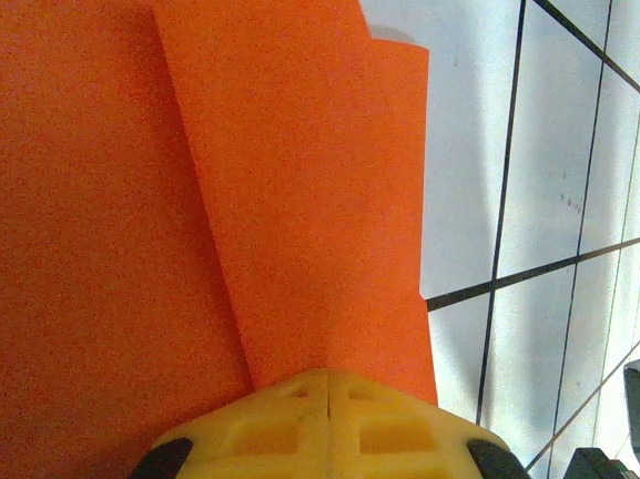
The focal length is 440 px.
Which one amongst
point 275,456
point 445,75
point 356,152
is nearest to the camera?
point 275,456

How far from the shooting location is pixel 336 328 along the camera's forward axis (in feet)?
0.312

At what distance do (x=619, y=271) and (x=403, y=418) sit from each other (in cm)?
29.9

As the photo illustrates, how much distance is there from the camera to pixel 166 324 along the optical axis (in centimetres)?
6.9

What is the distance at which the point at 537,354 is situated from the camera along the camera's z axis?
202 millimetres

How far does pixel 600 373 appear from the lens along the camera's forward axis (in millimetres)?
304

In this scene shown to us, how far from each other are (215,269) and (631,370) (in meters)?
0.111

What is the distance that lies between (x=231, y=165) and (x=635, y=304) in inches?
16.01

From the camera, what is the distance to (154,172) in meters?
0.065

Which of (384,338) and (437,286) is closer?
(384,338)

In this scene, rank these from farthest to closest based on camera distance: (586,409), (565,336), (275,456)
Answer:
(586,409)
(565,336)
(275,456)

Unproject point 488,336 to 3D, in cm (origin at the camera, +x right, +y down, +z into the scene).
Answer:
(6.1, 3.5, 15.9)

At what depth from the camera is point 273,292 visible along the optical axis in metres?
0.082

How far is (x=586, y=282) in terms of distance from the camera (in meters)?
0.244

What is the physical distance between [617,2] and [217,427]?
0.867ft

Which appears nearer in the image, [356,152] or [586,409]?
[356,152]

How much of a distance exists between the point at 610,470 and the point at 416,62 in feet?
0.490

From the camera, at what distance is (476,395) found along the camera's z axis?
6.26 inches

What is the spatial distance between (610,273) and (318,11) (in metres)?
0.285

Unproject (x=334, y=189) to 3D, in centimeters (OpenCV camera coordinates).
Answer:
(0.3, -1.0, 8.9)

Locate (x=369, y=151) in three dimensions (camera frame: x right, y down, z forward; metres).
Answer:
(0.011, -0.019, 0.095)

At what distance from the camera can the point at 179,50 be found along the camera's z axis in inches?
2.47

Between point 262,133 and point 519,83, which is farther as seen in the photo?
point 519,83
